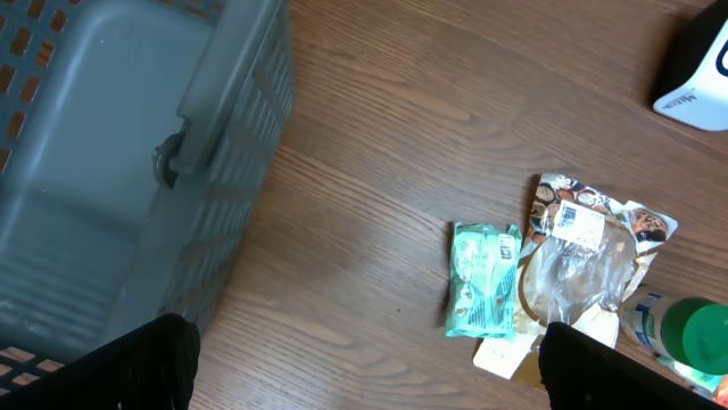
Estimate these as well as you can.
Which direction, up or down in its own view, must the hand go to point right at the grey basket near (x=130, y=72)?
up
how much to nudge the hand left or right for the barcode label near (x=580, y=221)
Answer in m. Round it.
right 0.22
does the green packet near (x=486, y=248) fall within 0.1 meters of gripper tips
no
Work out how far the grey basket is from the camera's viewpoint. Answer in m. Round it.
0.38
